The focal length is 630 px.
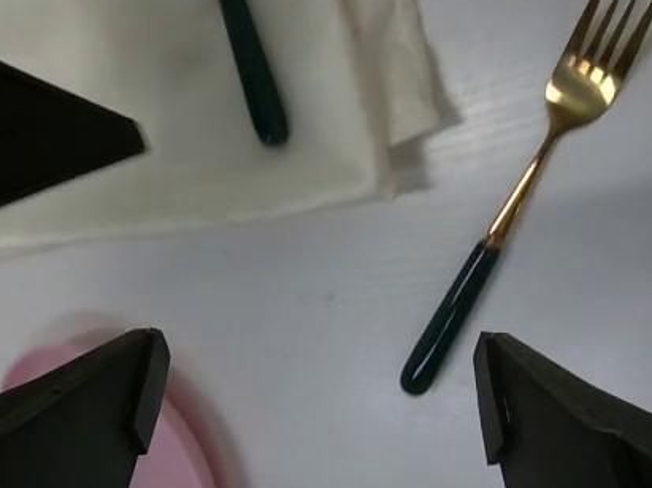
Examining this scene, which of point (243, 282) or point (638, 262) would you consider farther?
point (243, 282)

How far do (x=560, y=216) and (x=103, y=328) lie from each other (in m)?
0.29

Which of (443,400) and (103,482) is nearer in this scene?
(103,482)

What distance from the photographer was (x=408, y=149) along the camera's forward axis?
0.883 feet

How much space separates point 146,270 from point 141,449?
23.6 centimetres

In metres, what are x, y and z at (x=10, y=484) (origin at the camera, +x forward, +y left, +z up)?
(0.086, 0.044, -0.034)

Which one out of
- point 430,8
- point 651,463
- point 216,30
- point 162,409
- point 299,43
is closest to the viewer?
point 651,463

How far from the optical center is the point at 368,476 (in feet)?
1.05

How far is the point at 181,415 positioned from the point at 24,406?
298 millimetres

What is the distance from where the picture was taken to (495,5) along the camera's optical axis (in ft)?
0.78

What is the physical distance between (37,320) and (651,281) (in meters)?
0.38

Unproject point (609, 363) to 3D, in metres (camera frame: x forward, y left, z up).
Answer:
(0.246, -0.115, -0.048)

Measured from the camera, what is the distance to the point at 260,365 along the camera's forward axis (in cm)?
33.9

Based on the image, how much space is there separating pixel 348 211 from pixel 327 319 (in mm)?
57

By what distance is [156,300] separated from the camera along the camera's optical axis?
36.8cm

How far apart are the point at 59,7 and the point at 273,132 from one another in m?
0.16

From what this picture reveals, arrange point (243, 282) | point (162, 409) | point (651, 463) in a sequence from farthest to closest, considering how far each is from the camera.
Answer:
point (162, 409), point (243, 282), point (651, 463)

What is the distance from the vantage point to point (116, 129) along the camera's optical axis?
0.749ft

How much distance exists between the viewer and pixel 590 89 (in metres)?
0.23

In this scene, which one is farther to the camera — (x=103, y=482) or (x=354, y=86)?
(x=354, y=86)

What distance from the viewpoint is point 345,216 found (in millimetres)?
292

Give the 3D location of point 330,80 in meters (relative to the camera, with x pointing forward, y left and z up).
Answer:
(0.274, -0.002, 0.071)

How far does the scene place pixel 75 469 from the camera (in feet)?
0.35
